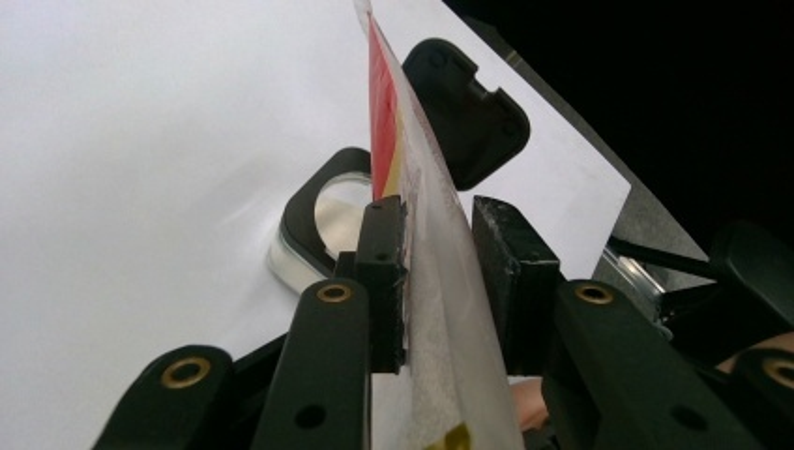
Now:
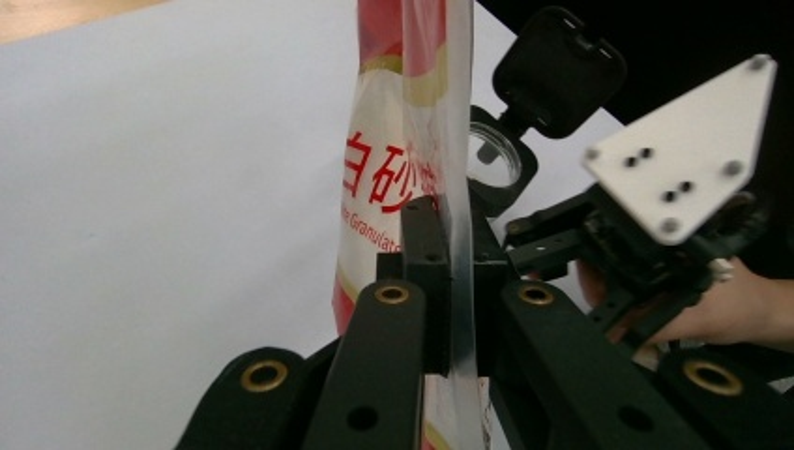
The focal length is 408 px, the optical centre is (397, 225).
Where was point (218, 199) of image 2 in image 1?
[27, 282]
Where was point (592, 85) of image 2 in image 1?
[491, 142]
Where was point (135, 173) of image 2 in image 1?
out of view
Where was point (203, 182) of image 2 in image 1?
[2, 261]
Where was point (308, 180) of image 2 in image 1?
[158, 238]
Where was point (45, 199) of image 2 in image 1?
out of view
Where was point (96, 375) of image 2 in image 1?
out of view
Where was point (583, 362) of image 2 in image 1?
on the gripper
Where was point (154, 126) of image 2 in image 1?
out of view
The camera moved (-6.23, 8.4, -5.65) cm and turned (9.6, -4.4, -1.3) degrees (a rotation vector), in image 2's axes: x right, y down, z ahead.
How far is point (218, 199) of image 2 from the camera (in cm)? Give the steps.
Match in image 1: (27, 282)
Lens distortion: small
With the camera's turn undone = (27, 282) rotated by (-9.6, 4.4, 1.3) degrees = (67, 340)
Parallax in x = 67 - 218 = -151 px
Pixels from centre = 67 - 397 = -330 px
Depth = (focal length * move right - pixels from centre * move ahead) / parallax = (408 * (-6.23) - (-330) * (-5.65)) / (-151) = (-2541.84 - 1864.5) / (-151) = -4406.34 / (-151) = 29.2 cm
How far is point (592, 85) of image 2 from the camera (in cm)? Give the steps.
Match in image 1: (491, 142)
Lens distortion: small
With the camera's turn undone = (491, 142) rotated by (-9.6, 4.4, 1.3) degrees = (524, 213)
Parallax in y = 213 - 85 = 128 px
Pixels from centre = 213 - 225 = -12 px
Depth = (focal length * move down - pixels from centre * move ahead) / parallax = (408 * 8.4 - (-12) * (-5.65)) / 128 = (3427.2 - 67.8) / 128 = 3359.4 / 128 = 26.2 cm
